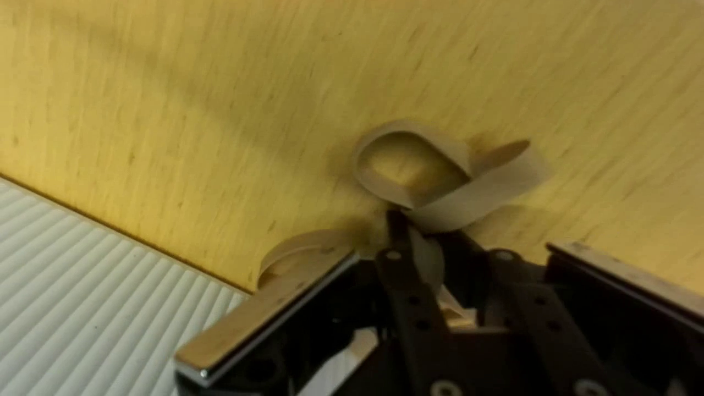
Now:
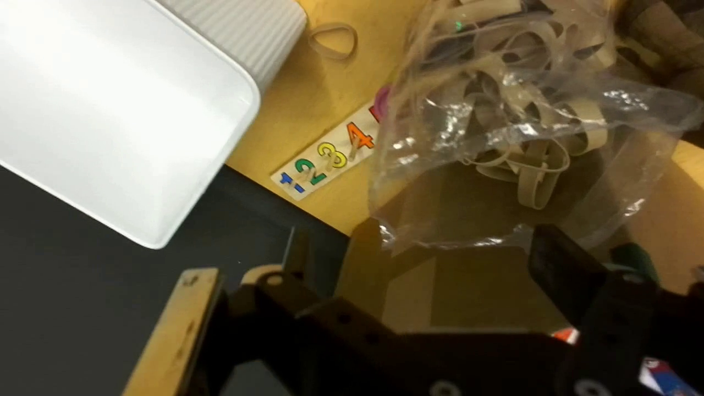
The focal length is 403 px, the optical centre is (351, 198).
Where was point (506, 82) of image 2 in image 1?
moved
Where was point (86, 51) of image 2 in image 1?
out of view
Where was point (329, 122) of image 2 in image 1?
out of view
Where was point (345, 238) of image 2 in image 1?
out of view
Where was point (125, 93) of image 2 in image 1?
out of view
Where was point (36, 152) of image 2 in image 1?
out of view
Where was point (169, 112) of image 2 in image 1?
out of view
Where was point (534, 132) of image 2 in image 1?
moved
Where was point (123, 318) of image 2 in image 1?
out of view
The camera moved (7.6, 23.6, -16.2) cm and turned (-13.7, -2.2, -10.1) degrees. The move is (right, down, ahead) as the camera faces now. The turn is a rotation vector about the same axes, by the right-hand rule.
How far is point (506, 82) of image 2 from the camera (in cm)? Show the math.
In image 1: it moved, so can't triangulate
Depth ≈ 18.8 cm
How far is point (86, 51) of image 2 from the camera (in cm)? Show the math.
In image 1: out of view, so can't triangulate
Depth ≈ 49.0 cm
